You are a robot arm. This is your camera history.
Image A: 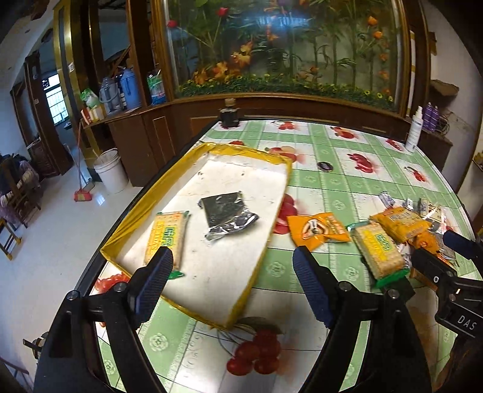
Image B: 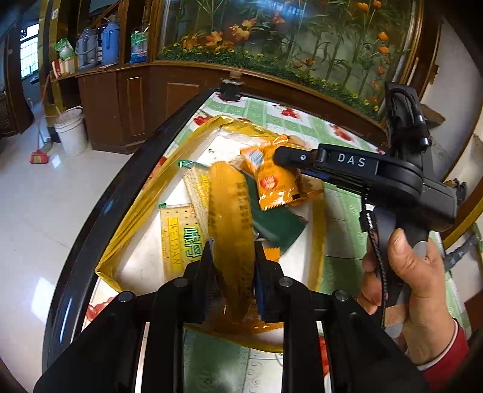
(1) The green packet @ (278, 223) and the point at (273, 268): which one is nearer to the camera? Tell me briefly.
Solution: Should be the point at (273, 268).
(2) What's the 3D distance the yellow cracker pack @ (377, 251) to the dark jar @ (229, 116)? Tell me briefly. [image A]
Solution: ~21.0 inches
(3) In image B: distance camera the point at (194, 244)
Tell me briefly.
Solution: 6.6 inches from the camera.
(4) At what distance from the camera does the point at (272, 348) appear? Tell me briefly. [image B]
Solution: Somewhere near 4.2 inches.
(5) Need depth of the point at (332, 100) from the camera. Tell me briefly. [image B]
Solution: Estimated at 39.8 inches.
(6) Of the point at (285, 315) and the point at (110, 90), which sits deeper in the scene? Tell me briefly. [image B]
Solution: Farther: the point at (110, 90)
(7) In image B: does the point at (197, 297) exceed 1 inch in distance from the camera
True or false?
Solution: True
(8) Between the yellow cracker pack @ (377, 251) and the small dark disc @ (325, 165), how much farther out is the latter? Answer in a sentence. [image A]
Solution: The small dark disc @ (325, 165) is 7.4 inches farther back.
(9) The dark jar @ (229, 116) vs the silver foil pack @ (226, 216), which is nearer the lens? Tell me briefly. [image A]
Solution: Closer: the silver foil pack
